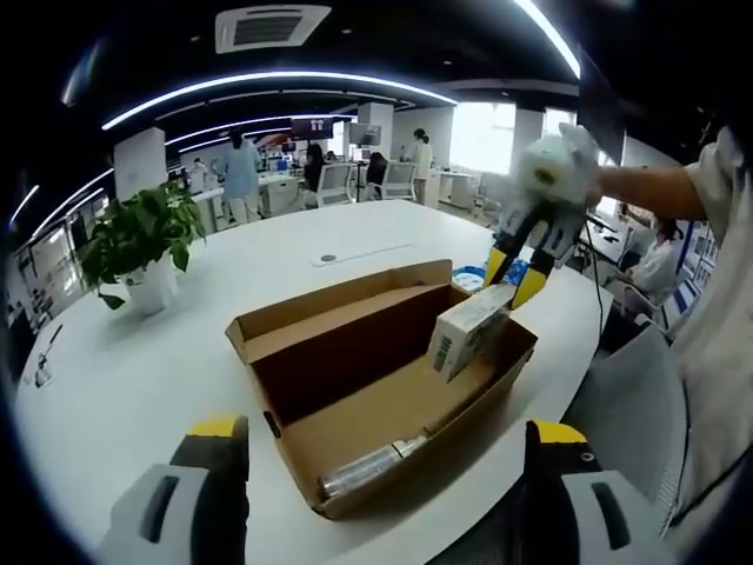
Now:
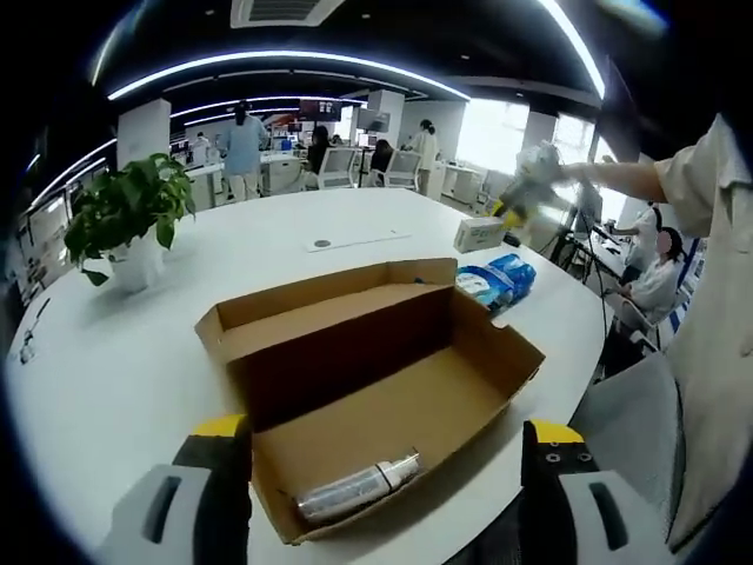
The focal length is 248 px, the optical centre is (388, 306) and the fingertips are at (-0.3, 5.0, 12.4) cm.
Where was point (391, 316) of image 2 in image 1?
[395, 314]
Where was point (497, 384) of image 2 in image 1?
[497, 369]
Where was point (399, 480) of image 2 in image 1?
[410, 452]
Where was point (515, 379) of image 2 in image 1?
[513, 362]
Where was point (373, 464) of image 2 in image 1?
[389, 443]
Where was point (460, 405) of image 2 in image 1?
[464, 388]
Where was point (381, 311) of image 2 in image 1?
[385, 310]
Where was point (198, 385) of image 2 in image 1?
[223, 390]
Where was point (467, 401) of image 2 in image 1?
[471, 384]
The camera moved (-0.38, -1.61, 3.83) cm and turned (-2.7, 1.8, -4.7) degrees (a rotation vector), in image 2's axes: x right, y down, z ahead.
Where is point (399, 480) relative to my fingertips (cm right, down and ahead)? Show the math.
Same point in image 1: (410, 452)
Lens distortion: too large to triangulate
Estimated depth: about 17.6 cm
Right of the camera: about 1.0 cm
Down from the camera: about 15.0 cm
Offset = (right, down, depth) - fingertips = (1.0, 15.0, 17.6) - (-0.3, 5.0, 12.4) = (1.3, 10.0, 5.2) cm
If I closed now, would that point be between the fingertips? no
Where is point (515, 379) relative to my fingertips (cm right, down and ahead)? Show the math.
Same point in image 1: (513, 362)
Lens distortion: too large to triangulate
Estimated depth: about 27.1 cm
Right of the camera: about 15.9 cm
Down from the camera: about 9.1 cm
Offset = (right, down, depth) - fingertips = (15.9, 9.1, 27.1) - (-0.3, 5.0, 12.4) = (16.2, 4.1, 14.7) cm
If I closed now, would that point be between the fingertips? no
